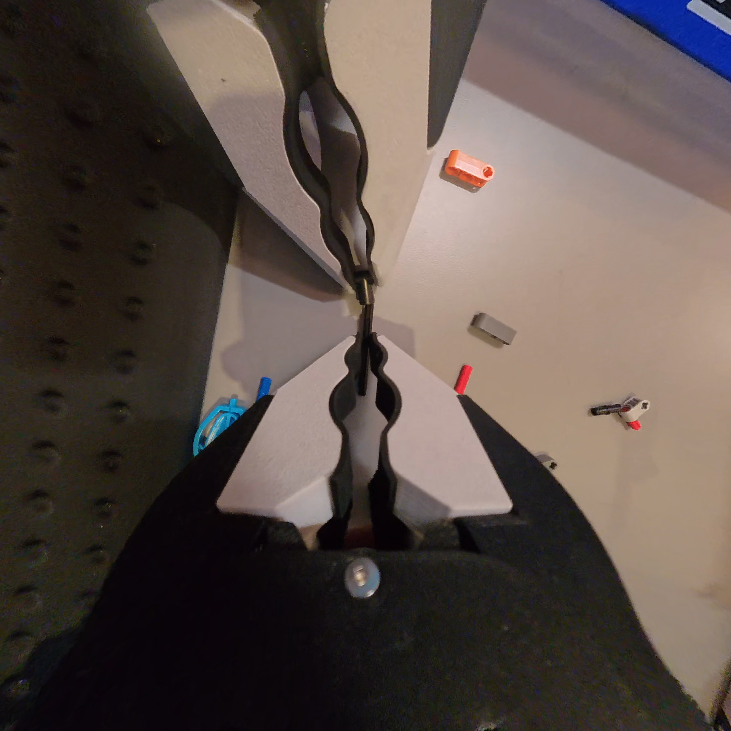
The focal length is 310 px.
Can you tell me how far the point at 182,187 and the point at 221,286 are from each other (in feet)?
0.130

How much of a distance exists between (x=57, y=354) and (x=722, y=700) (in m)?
0.488

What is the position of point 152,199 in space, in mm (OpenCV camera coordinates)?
(-82, -64, 118)

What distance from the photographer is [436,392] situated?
96 millimetres

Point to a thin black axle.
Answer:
(366, 348)

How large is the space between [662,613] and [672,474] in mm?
105

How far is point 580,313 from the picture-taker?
0.175m

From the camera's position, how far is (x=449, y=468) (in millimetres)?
72

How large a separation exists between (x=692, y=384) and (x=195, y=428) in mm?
291

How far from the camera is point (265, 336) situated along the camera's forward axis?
5.94 inches

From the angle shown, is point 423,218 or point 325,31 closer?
point 325,31

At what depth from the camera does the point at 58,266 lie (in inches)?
4.57

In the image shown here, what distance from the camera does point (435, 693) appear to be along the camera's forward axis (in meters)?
0.039

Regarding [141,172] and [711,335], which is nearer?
[141,172]

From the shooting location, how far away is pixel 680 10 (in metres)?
0.145

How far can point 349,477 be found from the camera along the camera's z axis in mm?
75

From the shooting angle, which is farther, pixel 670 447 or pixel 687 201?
pixel 670 447

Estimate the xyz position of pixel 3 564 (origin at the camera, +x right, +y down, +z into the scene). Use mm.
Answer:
(-150, 82, 127)
